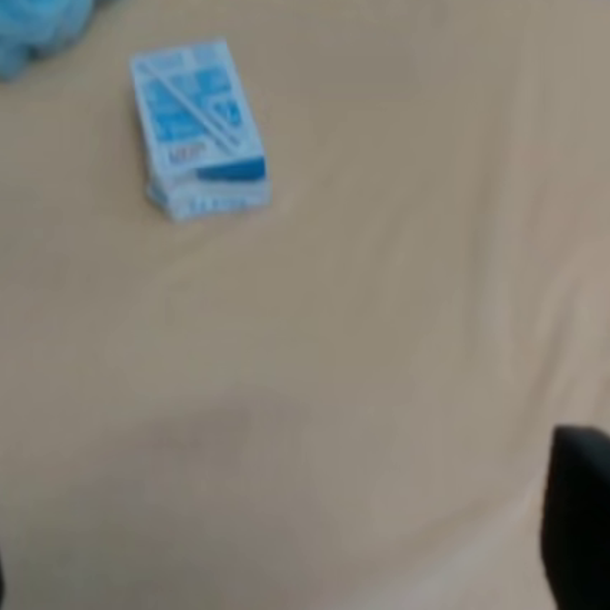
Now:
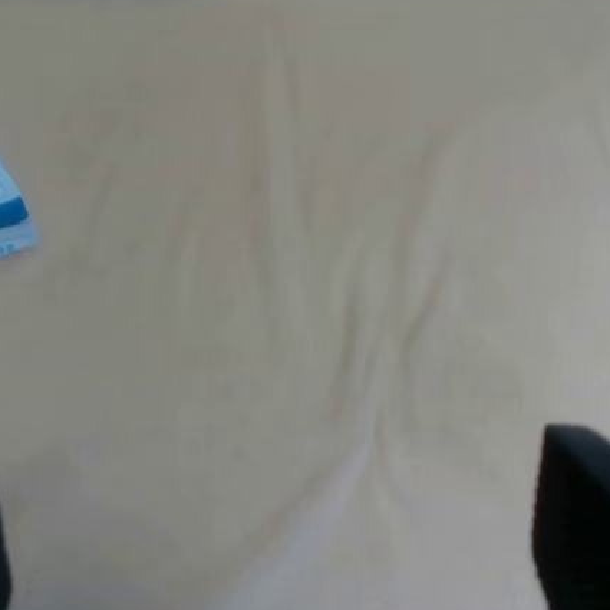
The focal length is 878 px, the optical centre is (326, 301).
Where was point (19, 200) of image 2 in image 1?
[261, 159]
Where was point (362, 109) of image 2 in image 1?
out of view
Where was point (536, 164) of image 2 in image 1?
out of view
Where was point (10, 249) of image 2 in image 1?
[242, 203]
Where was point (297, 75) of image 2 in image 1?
[555, 87]
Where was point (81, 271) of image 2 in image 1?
[301, 238]
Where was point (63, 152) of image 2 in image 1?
[309, 121]
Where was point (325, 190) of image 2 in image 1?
[557, 210]
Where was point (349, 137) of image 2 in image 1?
[595, 161]
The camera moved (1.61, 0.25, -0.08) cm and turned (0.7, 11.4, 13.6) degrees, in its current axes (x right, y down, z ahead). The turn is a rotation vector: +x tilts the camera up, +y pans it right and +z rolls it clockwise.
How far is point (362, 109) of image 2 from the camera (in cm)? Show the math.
In image 1: out of view, so can't triangulate
Estimated depth: about 55.4 cm
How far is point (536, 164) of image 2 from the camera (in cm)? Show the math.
In image 1: out of view, so can't triangulate
Estimated depth: about 52.4 cm
